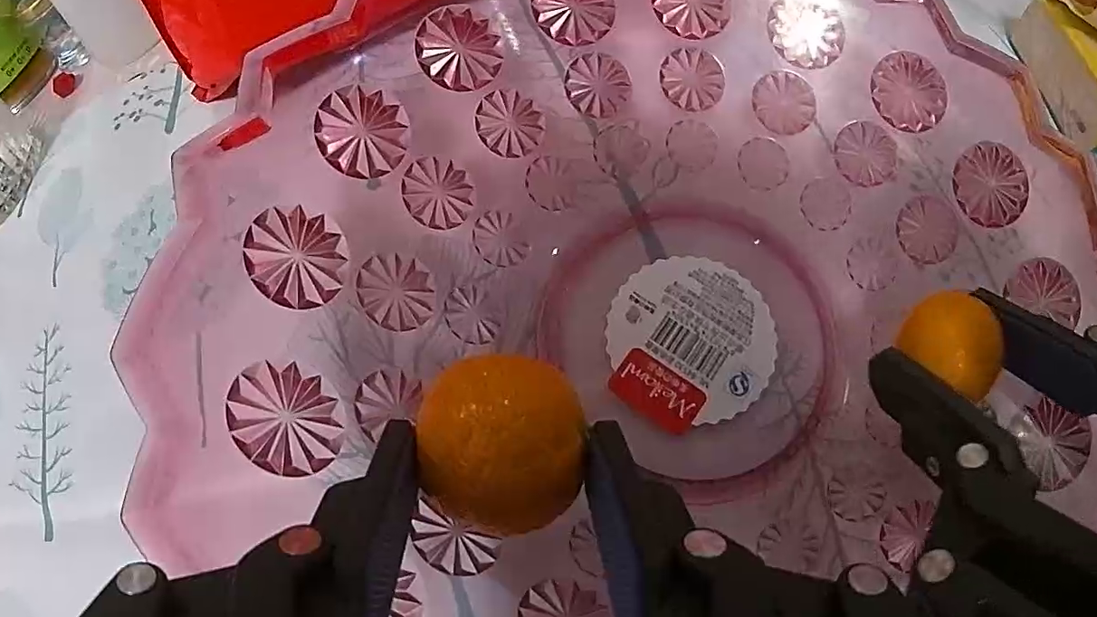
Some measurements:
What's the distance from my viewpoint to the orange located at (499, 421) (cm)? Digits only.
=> 10.9
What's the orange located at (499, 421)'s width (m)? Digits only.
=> 0.035
